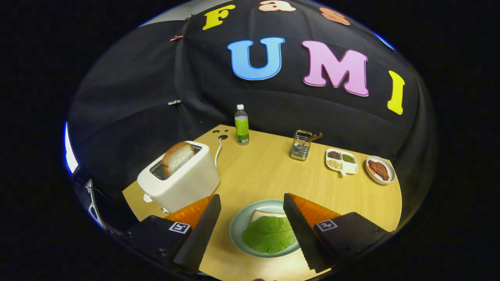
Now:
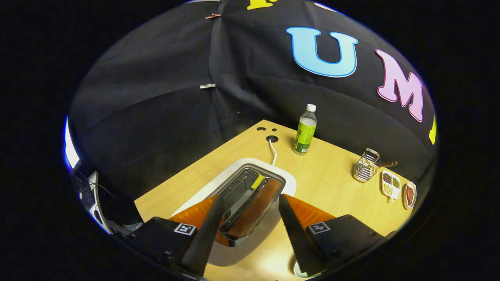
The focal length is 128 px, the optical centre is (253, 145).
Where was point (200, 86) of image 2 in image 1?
[169, 103]
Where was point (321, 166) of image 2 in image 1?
[259, 151]
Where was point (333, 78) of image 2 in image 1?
[262, 80]
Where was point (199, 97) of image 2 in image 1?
[168, 112]
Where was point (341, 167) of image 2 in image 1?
[280, 150]
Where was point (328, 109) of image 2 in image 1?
[265, 106]
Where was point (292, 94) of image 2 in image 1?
[236, 100]
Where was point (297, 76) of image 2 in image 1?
[238, 84]
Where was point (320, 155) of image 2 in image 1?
[260, 144]
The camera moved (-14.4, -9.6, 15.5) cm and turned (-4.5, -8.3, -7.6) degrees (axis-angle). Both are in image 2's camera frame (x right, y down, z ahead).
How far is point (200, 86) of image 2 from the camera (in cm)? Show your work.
In image 1: (169, 103)
Lens distortion: too large to triangulate
Estimated depth ≈ 65.0 cm
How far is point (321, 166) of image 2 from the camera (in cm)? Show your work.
In image 1: (259, 151)
Lens distortion: too large to triangulate
Estimated depth ≈ 43.1 cm
